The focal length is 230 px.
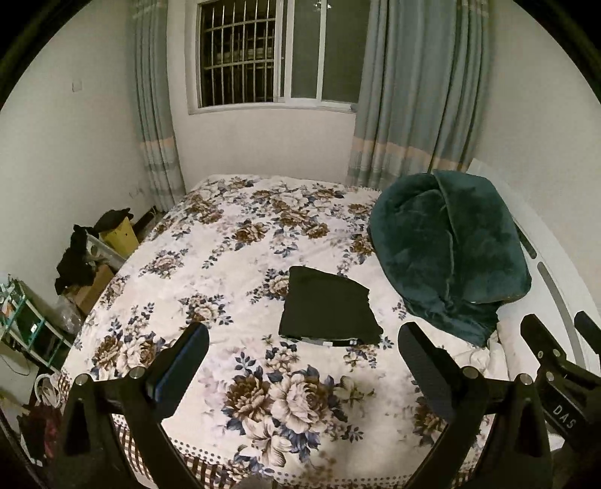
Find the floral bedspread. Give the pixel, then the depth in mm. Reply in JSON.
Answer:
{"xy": [232, 271], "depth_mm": 807}

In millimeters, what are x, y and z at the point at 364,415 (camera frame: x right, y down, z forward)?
(153, 411, 474)

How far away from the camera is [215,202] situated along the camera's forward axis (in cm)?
116.0

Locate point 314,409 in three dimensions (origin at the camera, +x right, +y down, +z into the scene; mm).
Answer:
(27, 385, 485)

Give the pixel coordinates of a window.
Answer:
(262, 53)

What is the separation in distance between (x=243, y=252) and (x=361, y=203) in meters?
0.712

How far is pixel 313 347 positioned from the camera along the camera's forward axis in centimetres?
61.7

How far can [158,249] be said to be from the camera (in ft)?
2.818

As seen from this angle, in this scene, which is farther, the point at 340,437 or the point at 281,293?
the point at 281,293

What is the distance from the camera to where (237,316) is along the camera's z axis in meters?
0.671

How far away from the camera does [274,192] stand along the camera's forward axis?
4.120 ft

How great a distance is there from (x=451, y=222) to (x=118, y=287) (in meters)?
1.293

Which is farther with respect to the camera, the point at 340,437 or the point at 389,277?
the point at 389,277

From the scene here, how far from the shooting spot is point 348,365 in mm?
582

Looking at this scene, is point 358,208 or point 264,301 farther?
point 358,208

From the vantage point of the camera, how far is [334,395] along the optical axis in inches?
20.31

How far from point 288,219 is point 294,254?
0.240 meters

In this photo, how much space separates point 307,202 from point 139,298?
90.6 cm

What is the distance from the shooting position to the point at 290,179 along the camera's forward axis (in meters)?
1.407

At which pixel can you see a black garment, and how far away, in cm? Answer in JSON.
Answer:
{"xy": [327, 307], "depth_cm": 71.7}

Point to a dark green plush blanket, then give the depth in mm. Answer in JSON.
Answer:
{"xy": [447, 256], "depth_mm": 733}
